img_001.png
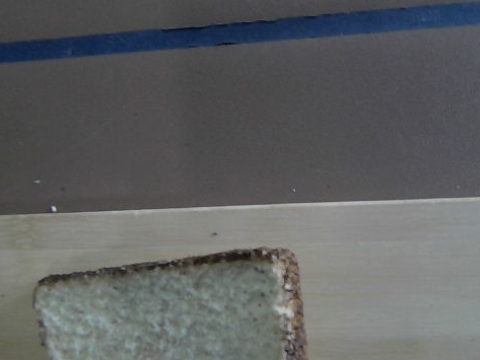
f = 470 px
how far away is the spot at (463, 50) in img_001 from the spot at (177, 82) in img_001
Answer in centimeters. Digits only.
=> 13.1
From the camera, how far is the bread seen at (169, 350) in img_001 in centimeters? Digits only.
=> 16.7
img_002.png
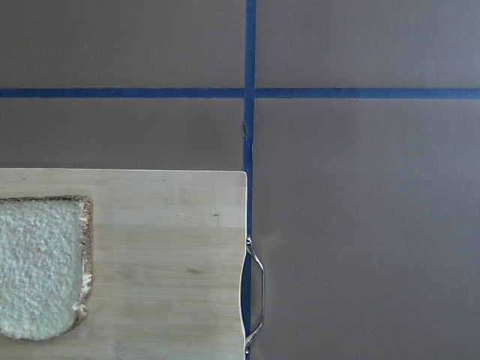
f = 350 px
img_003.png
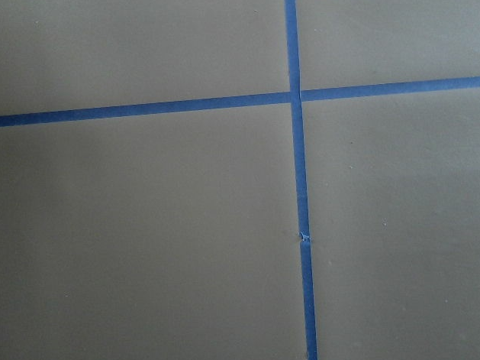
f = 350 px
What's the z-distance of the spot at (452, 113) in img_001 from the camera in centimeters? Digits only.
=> 20.5
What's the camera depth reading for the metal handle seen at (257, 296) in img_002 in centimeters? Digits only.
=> 35.0
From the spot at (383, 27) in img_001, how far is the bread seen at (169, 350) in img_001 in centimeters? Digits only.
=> 16.5
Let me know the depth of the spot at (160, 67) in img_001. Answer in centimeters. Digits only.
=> 22.6
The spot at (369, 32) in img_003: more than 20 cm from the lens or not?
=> yes
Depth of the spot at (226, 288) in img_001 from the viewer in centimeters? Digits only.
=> 16.3
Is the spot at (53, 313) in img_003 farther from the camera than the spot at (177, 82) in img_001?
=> yes
